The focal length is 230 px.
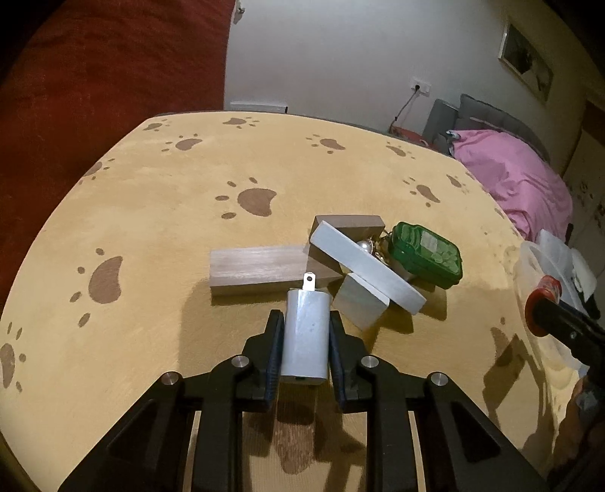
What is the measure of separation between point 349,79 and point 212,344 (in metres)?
1.74

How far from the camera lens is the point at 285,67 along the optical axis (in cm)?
116.5

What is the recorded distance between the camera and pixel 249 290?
0.15 metres

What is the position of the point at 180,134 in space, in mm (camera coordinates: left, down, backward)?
(197, -196, -300)

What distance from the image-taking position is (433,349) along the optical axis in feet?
0.49

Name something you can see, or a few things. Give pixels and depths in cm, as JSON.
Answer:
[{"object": "green tin", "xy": [427, 254], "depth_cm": 15.9}, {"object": "white charger plug", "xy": [304, 337], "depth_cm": 10.1}]

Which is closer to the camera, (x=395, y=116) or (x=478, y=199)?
(x=478, y=199)

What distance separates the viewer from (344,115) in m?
1.46

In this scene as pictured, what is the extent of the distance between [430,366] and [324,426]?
8.9cm

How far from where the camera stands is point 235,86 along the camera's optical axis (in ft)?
4.02

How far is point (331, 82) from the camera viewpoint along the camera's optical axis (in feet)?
4.13

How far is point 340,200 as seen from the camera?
0.24 metres

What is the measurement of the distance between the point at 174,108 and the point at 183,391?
0.78m

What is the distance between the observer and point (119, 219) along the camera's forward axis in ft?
0.57

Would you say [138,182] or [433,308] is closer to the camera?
[433,308]

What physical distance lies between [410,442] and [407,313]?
138mm

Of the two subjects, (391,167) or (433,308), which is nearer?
(433,308)

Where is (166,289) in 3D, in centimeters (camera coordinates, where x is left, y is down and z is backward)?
(9.7, 2.2, -14.3)
